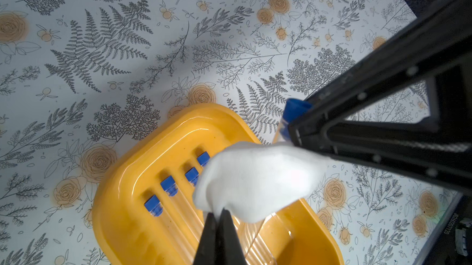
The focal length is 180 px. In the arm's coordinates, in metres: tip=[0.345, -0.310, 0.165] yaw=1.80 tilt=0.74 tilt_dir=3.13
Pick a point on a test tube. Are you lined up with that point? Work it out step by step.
Test tube: pixel (178, 198)
Going straight down, the gripper lands at: (193, 187)
Offset right in the picture ≈ -0.017 m
Offset up in the picture ≈ -0.012 m
Picture right, in the arm's axes = (cos(yaw), sin(yaw)) = (cos(1.80), sin(1.80)) = (-0.227, 0.974)
Picture up, in the arm's axes = (-sin(yaw), cos(yaw)) = (-0.974, -0.227)
Move = offset right * picture right + offset up * picture up = -0.017 * (-0.227, 0.974) + (-0.012) * (-0.974, -0.227) = (0.016, -0.014) m
Goal = tip + move = (0.345, -0.310) + (0.016, -0.014) = (0.361, -0.324) m
Distance to move = sqrt(0.016^2 + (-0.014)^2) = 0.021 m
Lined up (within 0.02 m)? 0.021 >= 0.02, so no
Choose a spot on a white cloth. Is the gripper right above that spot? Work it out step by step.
White cloth: pixel (259, 171)
Going straight down, the gripper lands at: (193, 187)
Offset right in the picture ≈ 0.018 m
Offset up in the picture ≈ 0.023 m
Picture right, in the arm's axes = (cos(yaw), sin(yaw)) = (cos(1.80), sin(1.80)) = (-0.227, 0.974)
Picture up, in the arm's axes = (-sin(yaw), cos(yaw)) = (-0.974, -0.227)
Move = offset right * picture right + offset up * picture up = 0.018 * (-0.227, 0.974) + 0.023 * (-0.974, -0.227) = (-0.026, 0.012) m
Goal = tip + move = (0.345, -0.310) + (-0.026, 0.012) = (0.319, -0.298) m
Distance to move = sqrt((-0.026)^2 + 0.012^2) = 0.029 m
Lined up (within 0.02 m)? 0.029 >= 0.02, so no
